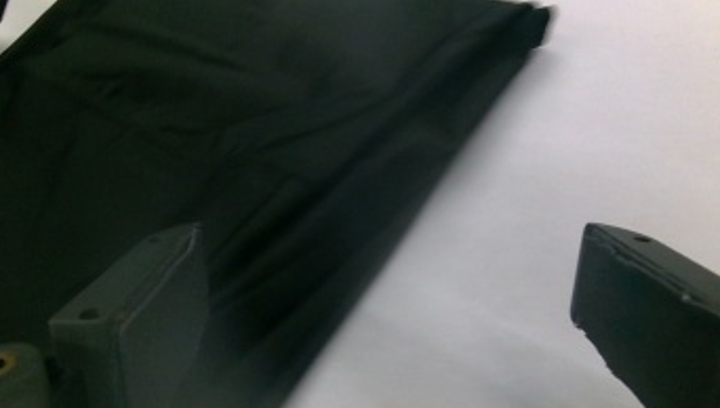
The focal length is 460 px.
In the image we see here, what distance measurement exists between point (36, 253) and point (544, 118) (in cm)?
19.2

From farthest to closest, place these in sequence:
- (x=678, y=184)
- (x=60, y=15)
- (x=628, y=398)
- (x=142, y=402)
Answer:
(x=60, y=15), (x=678, y=184), (x=628, y=398), (x=142, y=402)

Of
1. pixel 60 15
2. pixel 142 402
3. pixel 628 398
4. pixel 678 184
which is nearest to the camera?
pixel 142 402

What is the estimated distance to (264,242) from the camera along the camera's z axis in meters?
0.141

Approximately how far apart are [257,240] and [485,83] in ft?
0.367

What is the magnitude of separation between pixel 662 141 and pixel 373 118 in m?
0.105

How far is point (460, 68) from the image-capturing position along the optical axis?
18.5 cm

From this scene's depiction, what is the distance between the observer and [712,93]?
0.180 m

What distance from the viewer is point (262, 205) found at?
0.151m

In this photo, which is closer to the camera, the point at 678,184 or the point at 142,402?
the point at 142,402

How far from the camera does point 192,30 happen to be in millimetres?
219

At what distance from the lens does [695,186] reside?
0.155m

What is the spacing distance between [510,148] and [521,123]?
0.014 meters

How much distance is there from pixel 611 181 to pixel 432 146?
0.062m

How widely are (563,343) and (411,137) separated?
0.084 metres

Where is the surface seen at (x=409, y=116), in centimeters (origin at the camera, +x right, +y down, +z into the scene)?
(1.9, -3.3, 17.4)

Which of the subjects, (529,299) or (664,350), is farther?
(529,299)

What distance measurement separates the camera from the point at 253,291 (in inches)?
5.04

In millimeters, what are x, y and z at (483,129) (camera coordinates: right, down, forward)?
(47, -29, 177)

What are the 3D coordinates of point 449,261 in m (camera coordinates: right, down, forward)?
(0.028, 0.018, 0.144)

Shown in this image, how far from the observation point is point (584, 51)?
0.200 m

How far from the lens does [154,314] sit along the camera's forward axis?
70mm
